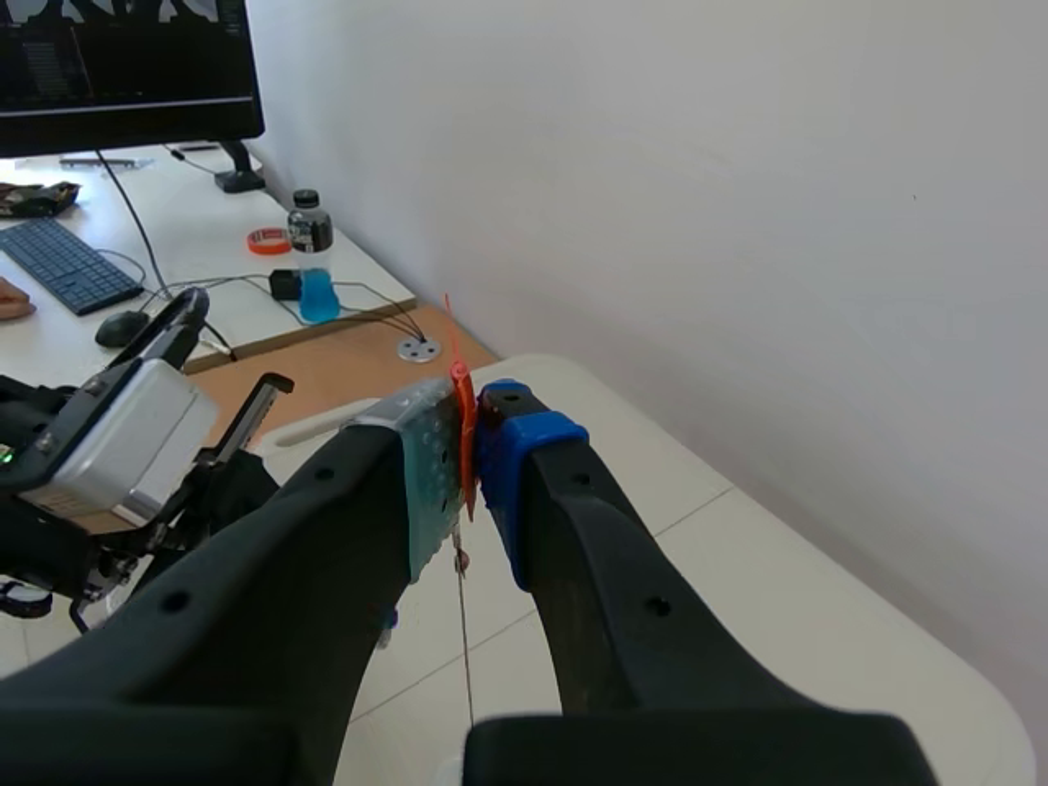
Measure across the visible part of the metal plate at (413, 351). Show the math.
True span ≈ 7.1 cm
Edges: (398, 350), (441, 350)
Span in the image = 441 - 398 = 43 px
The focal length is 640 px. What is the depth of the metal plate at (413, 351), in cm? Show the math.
Depth = focal length × true span / span in the image = 640 × 7.1 / 43 = 105.7 cm
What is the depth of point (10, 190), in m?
1.328
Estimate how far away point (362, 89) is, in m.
1.161
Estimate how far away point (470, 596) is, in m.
0.465
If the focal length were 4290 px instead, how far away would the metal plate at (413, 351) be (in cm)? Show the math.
Depth = focal length × true span / span in the image = 4290 × 7.1 / 43 = 708.3 cm
